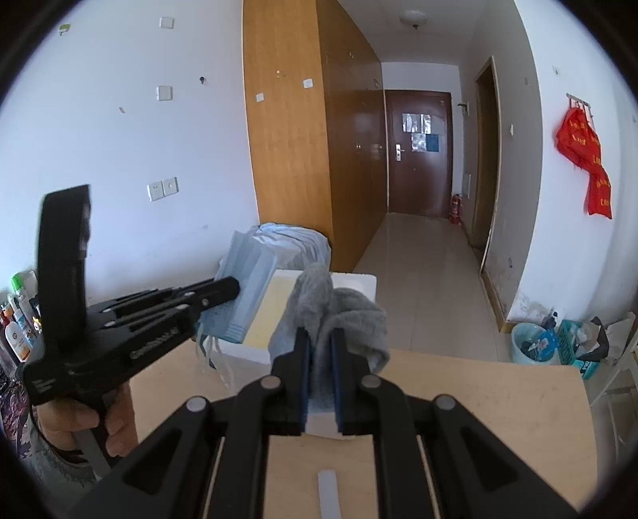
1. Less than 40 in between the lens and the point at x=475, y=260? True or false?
False.
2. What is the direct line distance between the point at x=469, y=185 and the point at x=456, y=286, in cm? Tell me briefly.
The distance separating the point at x=469, y=185 and the point at x=456, y=286 is roughly 161.0 cm.
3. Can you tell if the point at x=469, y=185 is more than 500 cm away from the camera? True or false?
False.
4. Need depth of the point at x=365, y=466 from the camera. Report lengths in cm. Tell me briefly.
From the viewpoint of this photo, the point at x=365, y=466 is 23.5 cm away.
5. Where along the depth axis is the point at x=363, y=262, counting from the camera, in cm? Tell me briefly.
The point at x=363, y=262 appears at a camera distance of 235.2 cm.
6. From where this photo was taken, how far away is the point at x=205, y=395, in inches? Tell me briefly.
From the viewpoint of this photo, the point at x=205, y=395 is 13.6 in away.
